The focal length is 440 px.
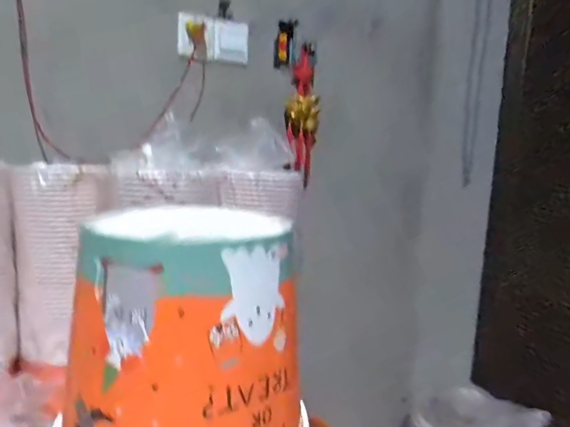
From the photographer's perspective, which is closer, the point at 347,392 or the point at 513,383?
the point at 513,383

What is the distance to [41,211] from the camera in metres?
0.644

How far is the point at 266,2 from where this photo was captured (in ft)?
3.552

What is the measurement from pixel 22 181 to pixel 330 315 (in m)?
1.199

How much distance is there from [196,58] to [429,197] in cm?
84.3

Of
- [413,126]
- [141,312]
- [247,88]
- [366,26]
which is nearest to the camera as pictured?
[141,312]

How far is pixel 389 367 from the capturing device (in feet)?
4.980

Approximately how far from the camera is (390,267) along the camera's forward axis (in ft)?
5.011

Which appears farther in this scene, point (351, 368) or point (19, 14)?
point (351, 368)

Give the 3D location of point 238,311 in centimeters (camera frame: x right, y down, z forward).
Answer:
(-2.4, 5.1, 22.6)

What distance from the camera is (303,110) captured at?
3.679ft

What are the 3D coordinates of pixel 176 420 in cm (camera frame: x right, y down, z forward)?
(-5.4, 10.4, 21.7)

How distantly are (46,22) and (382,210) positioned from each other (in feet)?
3.668

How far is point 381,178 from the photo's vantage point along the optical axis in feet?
4.694

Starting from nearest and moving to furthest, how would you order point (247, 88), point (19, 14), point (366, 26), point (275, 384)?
point (275, 384)
point (19, 14)
point (247, 88)
point (366, 26)

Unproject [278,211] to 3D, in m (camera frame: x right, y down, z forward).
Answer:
(-0.011, -0.002, 0.706)

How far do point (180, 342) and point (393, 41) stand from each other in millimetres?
1192

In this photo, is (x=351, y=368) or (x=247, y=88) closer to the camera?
(x=247, y=88)

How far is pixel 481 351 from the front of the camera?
1.545m

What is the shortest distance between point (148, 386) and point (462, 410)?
145.3 cm

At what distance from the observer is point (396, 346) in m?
1.536

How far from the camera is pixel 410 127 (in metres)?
1.353

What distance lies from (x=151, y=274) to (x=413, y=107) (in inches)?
47.78
